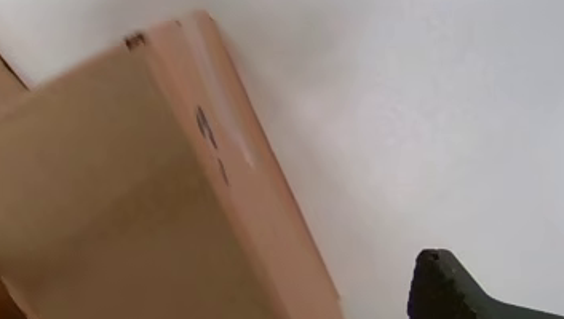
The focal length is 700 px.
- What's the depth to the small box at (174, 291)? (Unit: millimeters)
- 152 mm
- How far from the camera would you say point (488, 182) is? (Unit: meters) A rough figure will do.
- 0.42 m
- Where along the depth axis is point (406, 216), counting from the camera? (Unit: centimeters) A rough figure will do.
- 42 cm
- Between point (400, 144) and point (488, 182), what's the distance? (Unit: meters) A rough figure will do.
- 0.05 m
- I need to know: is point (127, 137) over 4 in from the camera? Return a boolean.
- true
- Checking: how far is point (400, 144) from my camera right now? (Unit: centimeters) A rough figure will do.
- 41 cm
